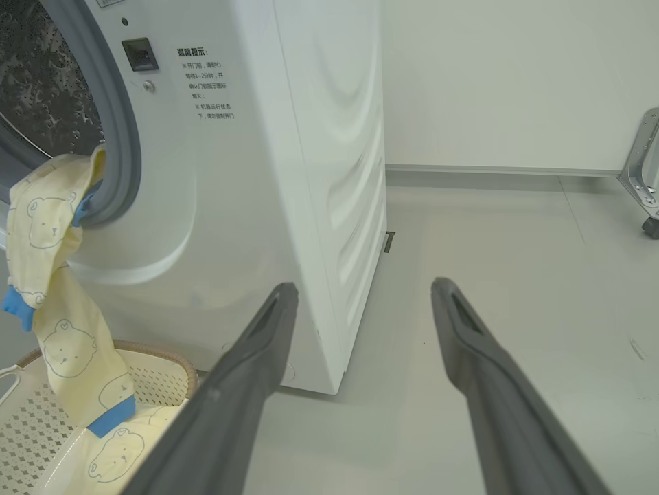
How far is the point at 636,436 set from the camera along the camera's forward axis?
1.305 ft

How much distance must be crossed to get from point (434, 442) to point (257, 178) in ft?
1.343

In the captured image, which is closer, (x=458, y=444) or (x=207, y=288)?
(x=207, y=288)

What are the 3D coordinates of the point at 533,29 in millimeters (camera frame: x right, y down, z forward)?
(393, -423, 605)

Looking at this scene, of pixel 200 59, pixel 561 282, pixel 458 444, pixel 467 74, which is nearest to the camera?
pixel 200 59

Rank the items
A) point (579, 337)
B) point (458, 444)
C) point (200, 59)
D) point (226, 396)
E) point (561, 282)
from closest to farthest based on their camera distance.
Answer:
1. point (226, 396)
2. point (200, 59)
3. point (458, 444)
4. point (579, 337)
5. point (561, 282)

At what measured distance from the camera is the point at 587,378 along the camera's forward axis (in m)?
0.465

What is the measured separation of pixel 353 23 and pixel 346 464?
1.813 feet

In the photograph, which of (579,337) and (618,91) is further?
(618,91)

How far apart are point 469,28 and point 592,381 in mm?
658

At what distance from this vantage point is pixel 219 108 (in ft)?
0.794

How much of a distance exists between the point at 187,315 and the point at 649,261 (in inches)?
32.61

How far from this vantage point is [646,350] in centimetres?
47.7

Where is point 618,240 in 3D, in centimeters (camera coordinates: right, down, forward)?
(61.4, -1.4, 65.2)

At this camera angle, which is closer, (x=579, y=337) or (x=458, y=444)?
(x=458, y=444)

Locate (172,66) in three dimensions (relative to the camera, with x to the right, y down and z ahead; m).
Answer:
(-0.103, -0.119, 0.232)

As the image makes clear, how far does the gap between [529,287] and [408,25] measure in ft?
1.830

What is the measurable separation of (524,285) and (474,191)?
1.051ft

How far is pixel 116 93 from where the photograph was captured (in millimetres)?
281

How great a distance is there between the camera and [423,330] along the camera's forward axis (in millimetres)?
573

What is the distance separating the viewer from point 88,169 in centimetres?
41.3

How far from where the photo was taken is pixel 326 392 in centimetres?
48.4

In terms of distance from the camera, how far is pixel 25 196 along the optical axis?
401mm
